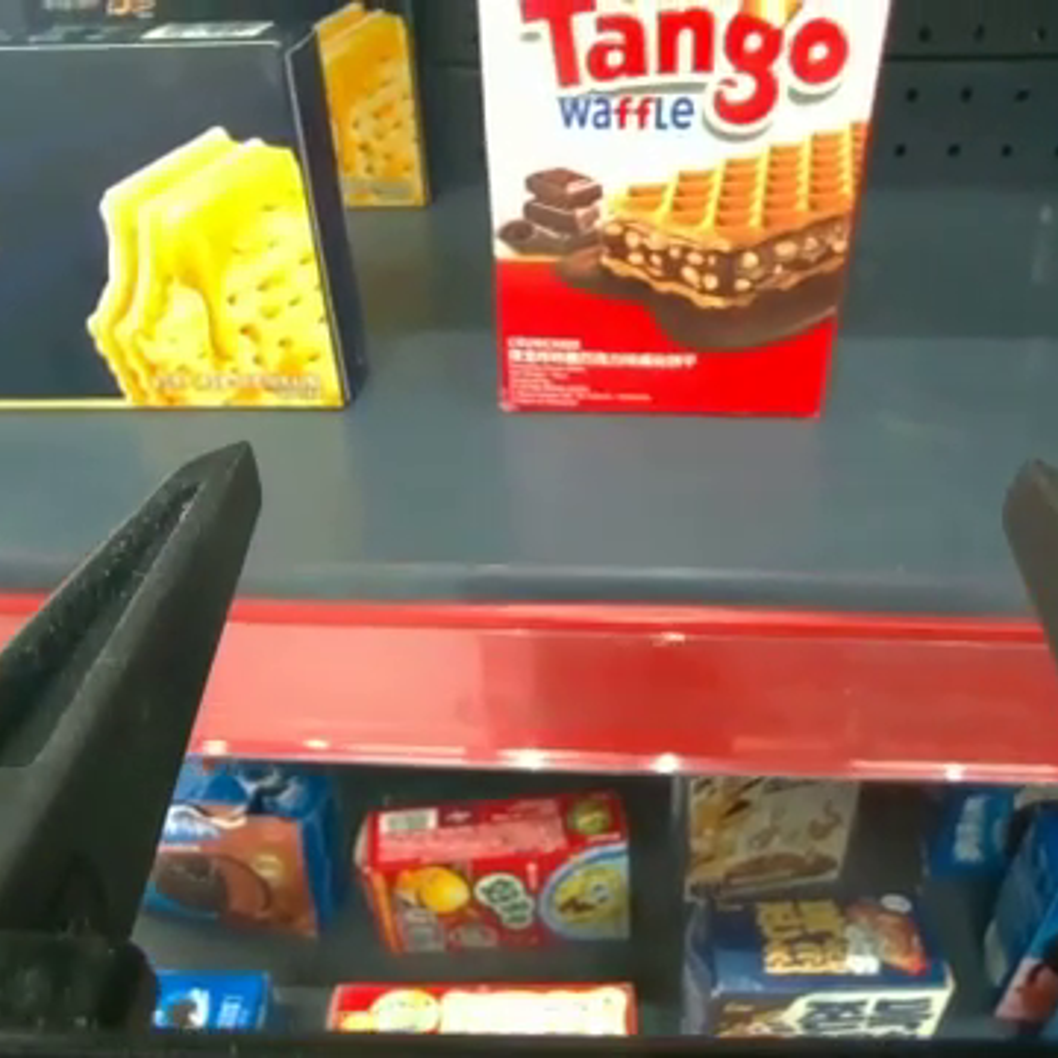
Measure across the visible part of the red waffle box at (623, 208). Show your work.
Actual span: about 9.6 cm
Edges: (492, 208), (859, 208)
Apparent span = 859 - 492 = 367 px
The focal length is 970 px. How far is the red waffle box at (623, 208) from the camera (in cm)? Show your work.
Distance = focal length * actual span / apparent span = 970 * 9.6 / 367 = 25.4 cm
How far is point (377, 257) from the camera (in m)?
0.396
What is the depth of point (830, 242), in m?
0.256
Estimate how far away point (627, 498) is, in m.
0.262
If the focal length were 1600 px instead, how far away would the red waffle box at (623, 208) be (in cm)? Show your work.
Distance = focal length * actual span / apparent span = 1600 * 9.6 / 367 = 41.9 cm
